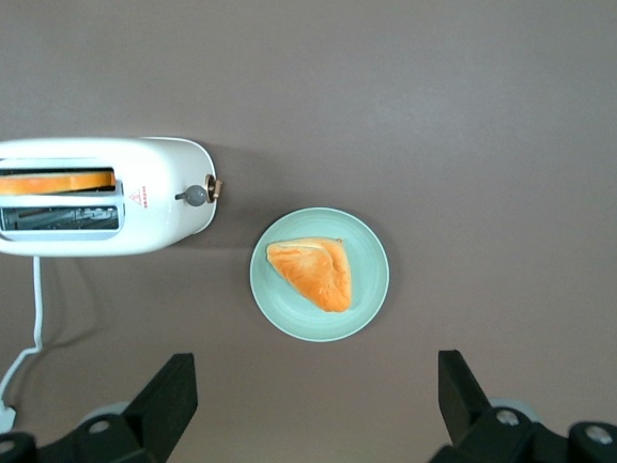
Operator: Verify: width of the round pale-green plate at (369, 281) > 20 inches?
Robot: No.
Operator: The rounded cream-white toaster at (160, 222) is how far from the triangular orange pastry at (312, 273)?
Robot: 8.2 inches.
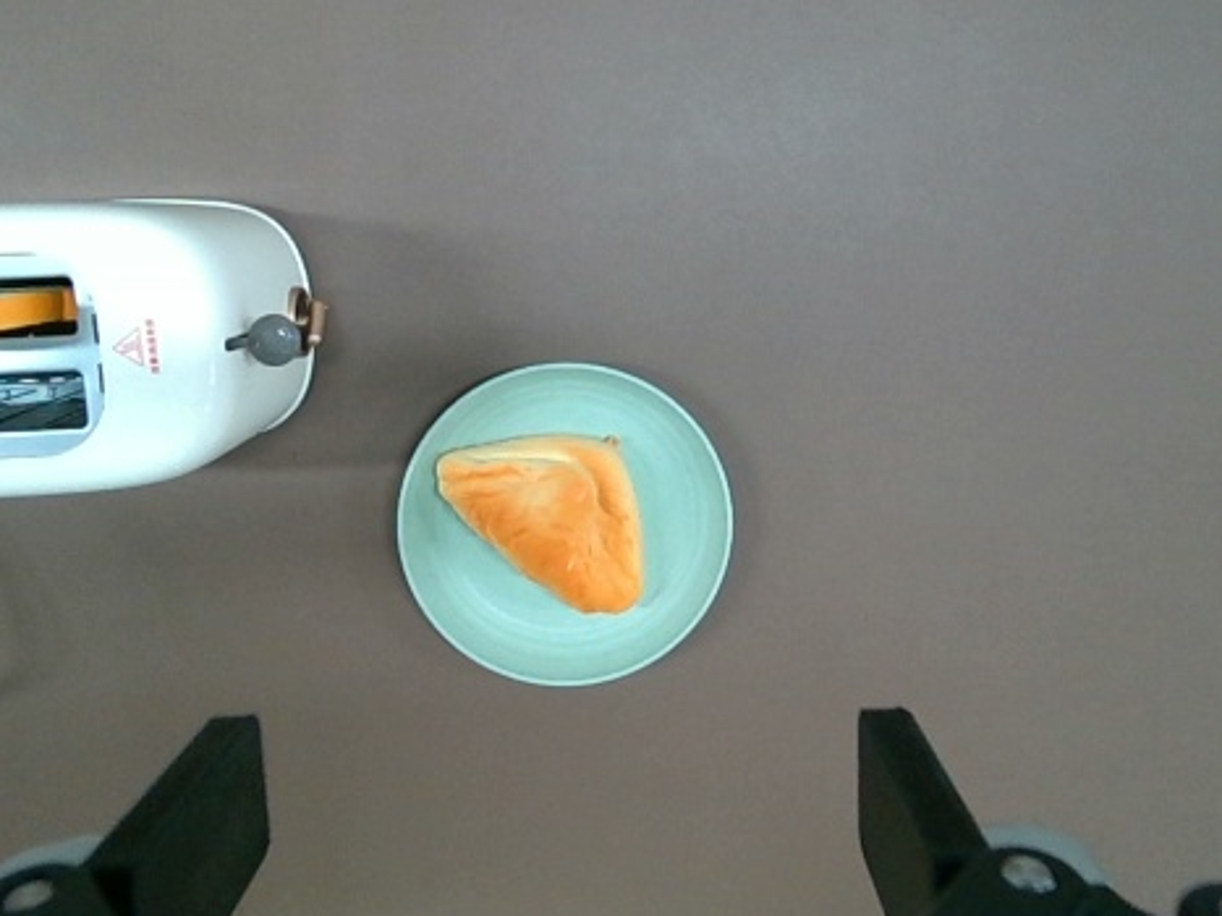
Operator: Verify: width of the green plate at (472, 579) > 10 inches?
Robot: No.
Operator: The cream-white toaster at (35, 349) is how far from the green plate at (472, 579)?
Robot: 10.9 inches.
